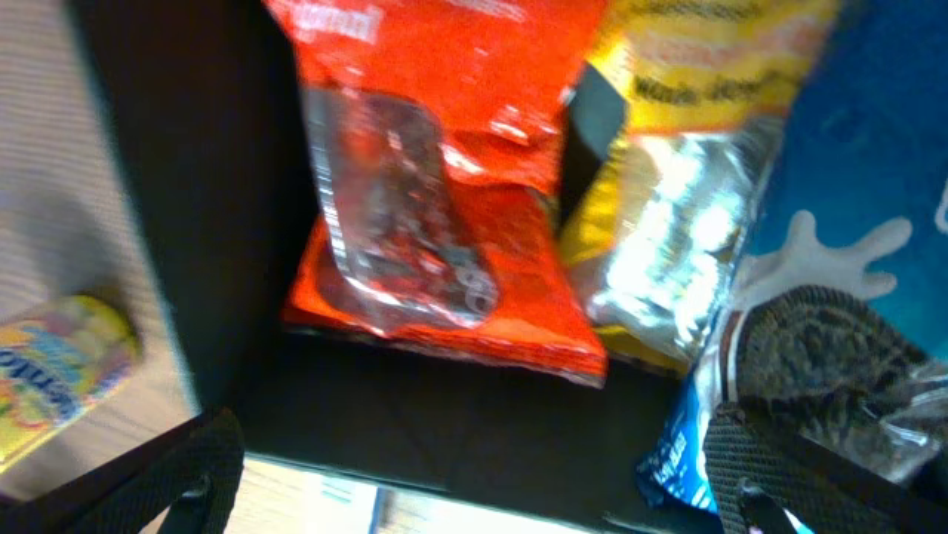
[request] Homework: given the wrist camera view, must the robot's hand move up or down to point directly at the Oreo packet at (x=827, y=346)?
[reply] up
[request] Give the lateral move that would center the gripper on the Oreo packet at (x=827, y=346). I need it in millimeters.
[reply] 66 to the right
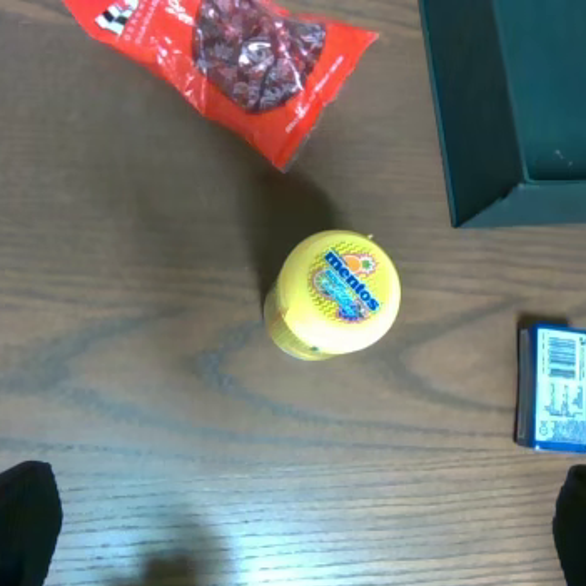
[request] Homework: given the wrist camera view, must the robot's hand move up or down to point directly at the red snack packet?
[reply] up
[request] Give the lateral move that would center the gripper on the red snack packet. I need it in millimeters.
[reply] 26 to the left
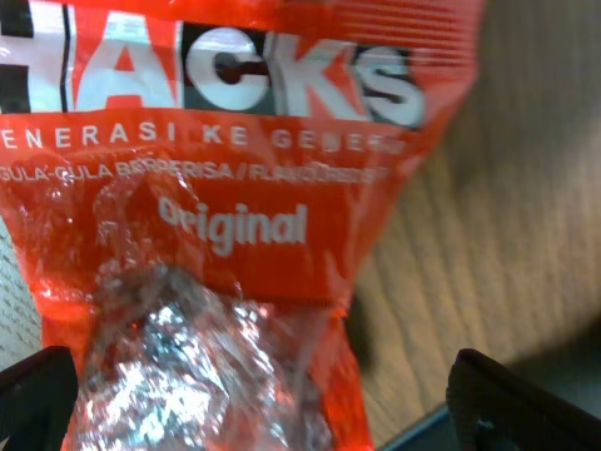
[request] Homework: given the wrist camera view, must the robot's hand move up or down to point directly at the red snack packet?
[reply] up
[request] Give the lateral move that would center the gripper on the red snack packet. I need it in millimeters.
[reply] 10 to the left
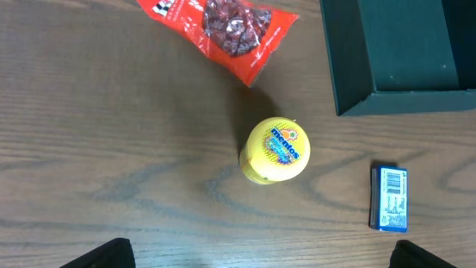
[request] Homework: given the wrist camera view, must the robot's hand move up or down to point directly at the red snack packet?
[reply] up
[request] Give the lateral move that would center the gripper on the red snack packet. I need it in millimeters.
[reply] 26 to the left
